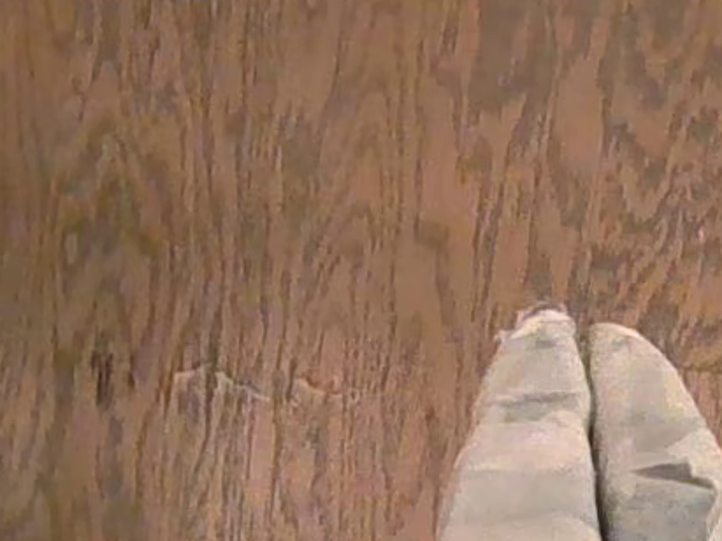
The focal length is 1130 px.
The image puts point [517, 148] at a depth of 58.3cm.
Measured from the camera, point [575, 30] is 58.4cm away.
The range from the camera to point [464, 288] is 58.0cm.
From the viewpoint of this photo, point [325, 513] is 57.9cm away.
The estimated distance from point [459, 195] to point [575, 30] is 10.2cm.
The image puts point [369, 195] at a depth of 58.6cm.
